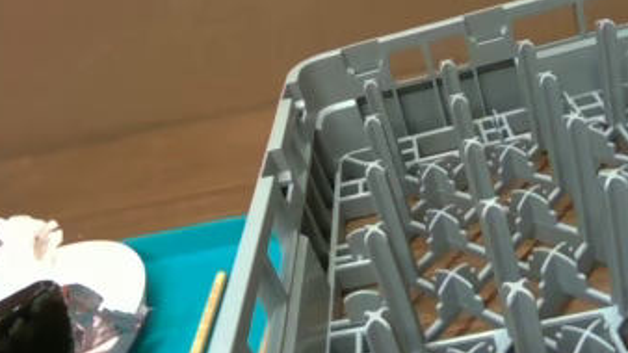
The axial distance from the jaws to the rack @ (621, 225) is 14.5 cm.
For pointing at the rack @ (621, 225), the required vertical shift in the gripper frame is down.
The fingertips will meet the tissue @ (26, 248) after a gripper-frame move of 25.0 cm to the left, 22.2 cm down and 29.0 cm forward.
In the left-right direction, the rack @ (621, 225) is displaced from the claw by 11.6 cm to the right.
